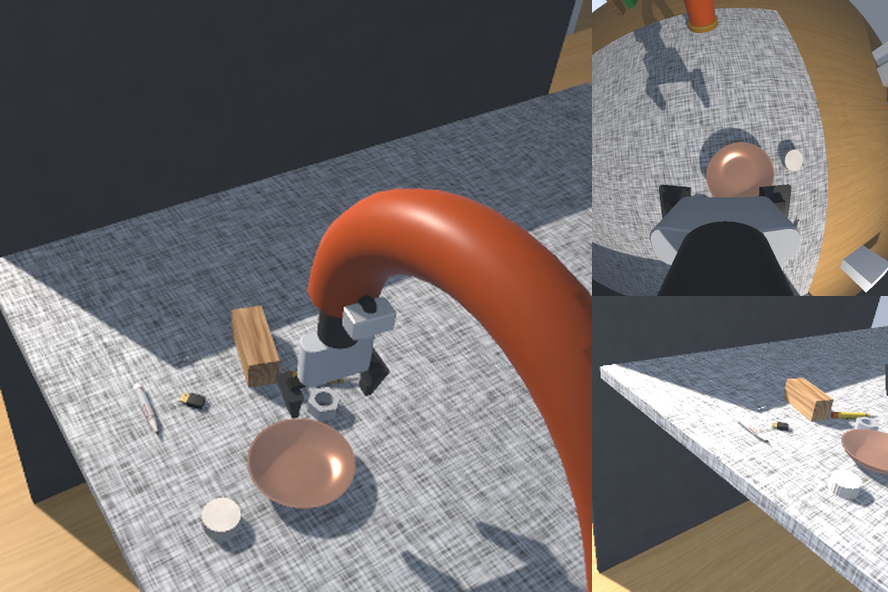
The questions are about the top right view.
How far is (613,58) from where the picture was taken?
25.2cm

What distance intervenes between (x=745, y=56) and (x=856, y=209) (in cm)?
200.9

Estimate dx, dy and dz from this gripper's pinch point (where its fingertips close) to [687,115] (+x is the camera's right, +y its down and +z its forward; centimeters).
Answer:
(-9.4, -12.7, 11.4)

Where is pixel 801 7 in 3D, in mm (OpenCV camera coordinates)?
(1049, -2165, 1266)

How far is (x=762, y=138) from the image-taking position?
29.4cm

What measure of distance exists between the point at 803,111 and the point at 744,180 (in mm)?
212

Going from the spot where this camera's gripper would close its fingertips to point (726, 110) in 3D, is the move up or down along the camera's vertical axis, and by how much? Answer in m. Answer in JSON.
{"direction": "up", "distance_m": 0.135}

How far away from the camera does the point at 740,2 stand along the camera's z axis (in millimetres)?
1153

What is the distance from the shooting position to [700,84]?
282 mm

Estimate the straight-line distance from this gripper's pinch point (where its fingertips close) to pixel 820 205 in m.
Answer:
0.288

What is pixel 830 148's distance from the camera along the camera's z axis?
3.889 ft

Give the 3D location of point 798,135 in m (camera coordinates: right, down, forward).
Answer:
(0.134, -0.027, 0.303)

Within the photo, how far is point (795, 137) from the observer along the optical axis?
30.3 centimetres

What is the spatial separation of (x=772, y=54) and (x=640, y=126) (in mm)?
375

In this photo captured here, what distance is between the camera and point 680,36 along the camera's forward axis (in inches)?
11.02

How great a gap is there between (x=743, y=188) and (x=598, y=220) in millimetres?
471

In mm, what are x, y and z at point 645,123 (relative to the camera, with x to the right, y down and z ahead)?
(-214, -56, 266)

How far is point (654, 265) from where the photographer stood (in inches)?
9.90

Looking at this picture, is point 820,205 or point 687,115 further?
point 820,205

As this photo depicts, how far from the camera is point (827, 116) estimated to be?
1193 mm

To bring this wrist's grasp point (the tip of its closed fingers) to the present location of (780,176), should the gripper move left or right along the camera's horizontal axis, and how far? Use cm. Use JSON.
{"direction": "right", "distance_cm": 10.7}

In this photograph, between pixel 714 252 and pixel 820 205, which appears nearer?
pixel 714 252

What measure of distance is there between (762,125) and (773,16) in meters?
0.396

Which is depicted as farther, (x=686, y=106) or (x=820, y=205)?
(x=820, y=205)

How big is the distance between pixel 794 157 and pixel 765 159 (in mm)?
65
